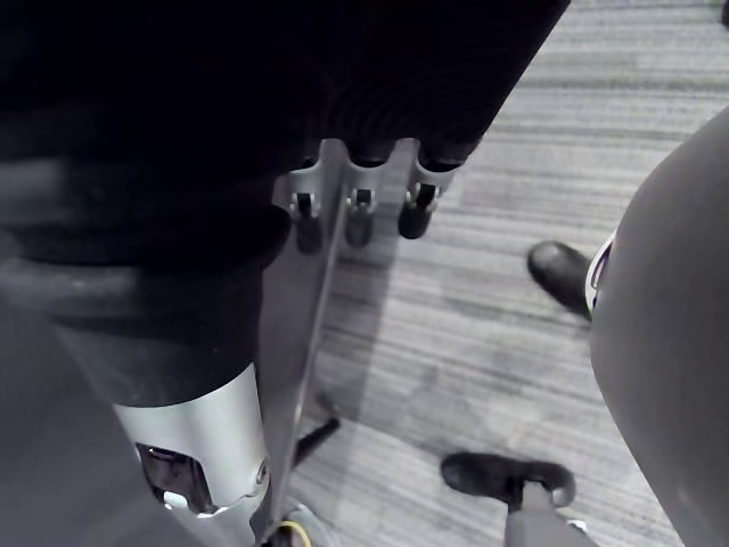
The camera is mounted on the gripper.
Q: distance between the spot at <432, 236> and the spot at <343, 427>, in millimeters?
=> 395mm
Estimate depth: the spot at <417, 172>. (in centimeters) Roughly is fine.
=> 14cm
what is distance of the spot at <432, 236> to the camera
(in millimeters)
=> 589mm
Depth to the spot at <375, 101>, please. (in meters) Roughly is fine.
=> 0.07m
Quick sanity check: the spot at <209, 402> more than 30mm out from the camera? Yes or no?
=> yes
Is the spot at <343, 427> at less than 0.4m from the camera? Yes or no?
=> no
